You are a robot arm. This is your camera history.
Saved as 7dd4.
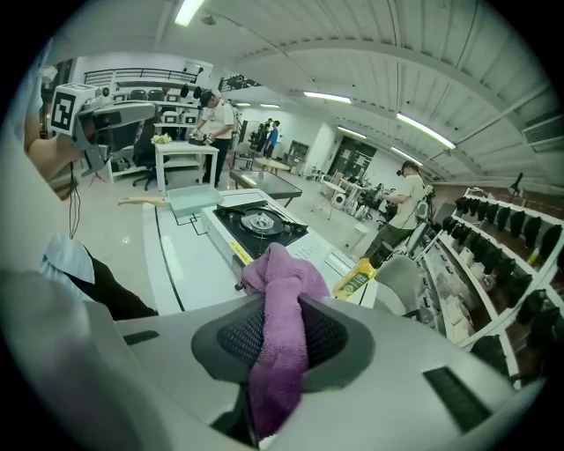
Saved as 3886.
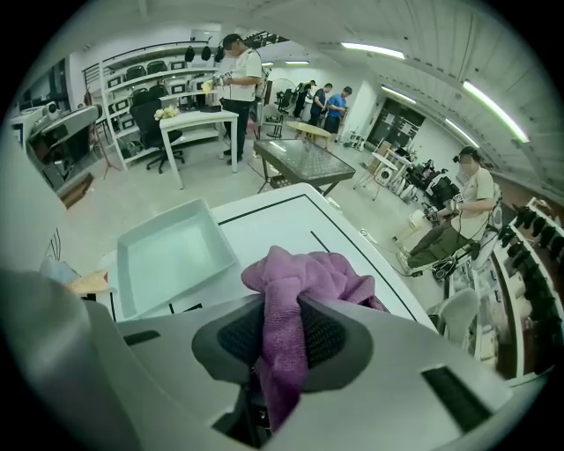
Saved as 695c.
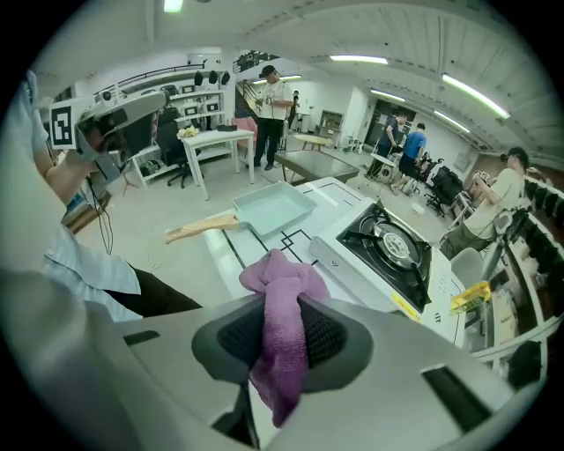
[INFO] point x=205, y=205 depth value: 1.64 metres
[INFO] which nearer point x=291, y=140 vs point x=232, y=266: point x=232, y=266
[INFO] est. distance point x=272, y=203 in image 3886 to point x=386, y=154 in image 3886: 3.77 metres
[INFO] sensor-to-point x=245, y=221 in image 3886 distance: 0.29 metres
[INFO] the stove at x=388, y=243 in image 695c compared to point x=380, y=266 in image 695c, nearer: point x=380, y=266 in image 695c
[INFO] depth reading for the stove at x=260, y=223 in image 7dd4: 0.40 metres
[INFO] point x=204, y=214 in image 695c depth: 1.53 metres
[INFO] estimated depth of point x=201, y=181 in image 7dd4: 2.26 metres
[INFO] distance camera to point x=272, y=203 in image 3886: 0.34 metres
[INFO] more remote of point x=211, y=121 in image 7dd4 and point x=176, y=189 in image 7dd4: point x=211, y=121 in image 7dd4
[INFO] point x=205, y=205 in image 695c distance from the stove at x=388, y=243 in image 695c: 1.93 metres
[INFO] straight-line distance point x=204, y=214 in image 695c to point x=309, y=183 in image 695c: 1.48 metres
